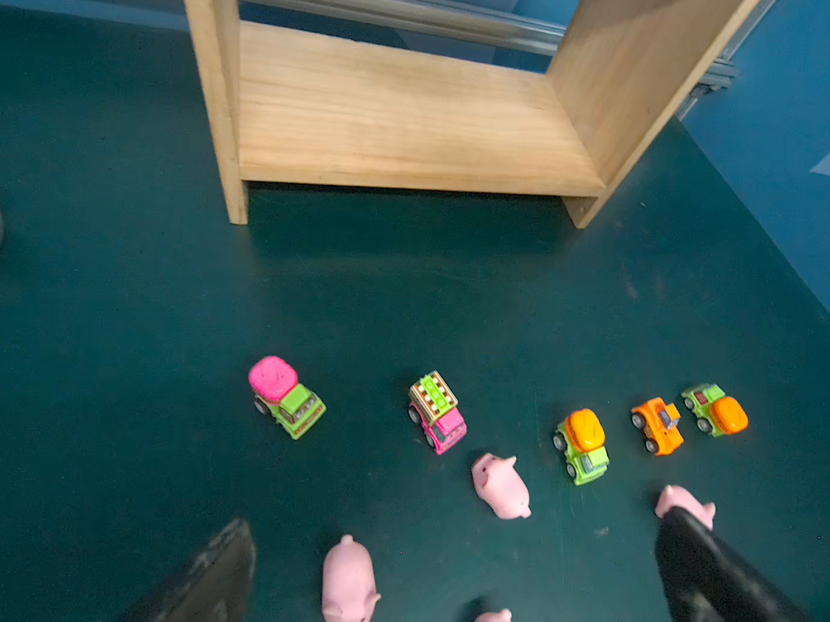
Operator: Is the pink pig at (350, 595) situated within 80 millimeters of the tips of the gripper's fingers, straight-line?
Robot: No.
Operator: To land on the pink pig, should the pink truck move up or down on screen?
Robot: Down.
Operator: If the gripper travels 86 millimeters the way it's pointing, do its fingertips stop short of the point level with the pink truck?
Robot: Yes.
